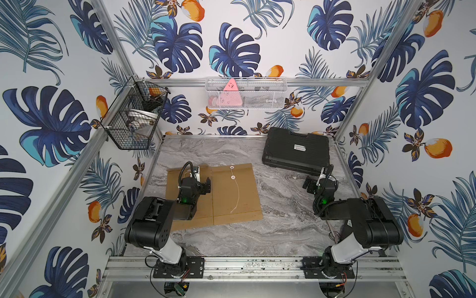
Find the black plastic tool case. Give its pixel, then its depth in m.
(310, 153), 1.072 m
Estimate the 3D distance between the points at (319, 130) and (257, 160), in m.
0.498
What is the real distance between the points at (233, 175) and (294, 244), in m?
0.456
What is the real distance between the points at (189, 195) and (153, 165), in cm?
54.7
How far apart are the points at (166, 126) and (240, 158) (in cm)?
54.3
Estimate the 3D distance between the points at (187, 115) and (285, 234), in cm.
87.6
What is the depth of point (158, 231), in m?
0.460
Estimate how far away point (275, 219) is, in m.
0.899
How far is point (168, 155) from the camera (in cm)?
115.2
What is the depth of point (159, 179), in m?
1.042
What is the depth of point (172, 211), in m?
0.515
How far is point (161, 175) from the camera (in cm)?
104.6
